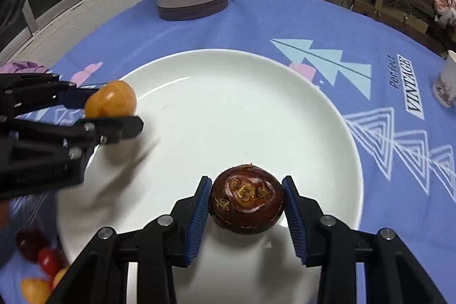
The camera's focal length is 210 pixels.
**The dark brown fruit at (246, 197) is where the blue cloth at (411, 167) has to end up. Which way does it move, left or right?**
left

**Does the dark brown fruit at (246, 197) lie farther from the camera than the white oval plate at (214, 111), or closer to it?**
closer

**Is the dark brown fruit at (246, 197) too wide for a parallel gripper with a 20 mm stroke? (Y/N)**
Y

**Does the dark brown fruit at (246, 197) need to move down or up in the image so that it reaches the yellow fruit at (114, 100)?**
up

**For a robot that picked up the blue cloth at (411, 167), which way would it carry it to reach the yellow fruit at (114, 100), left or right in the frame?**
left

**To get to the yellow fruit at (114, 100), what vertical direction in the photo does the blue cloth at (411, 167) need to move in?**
up

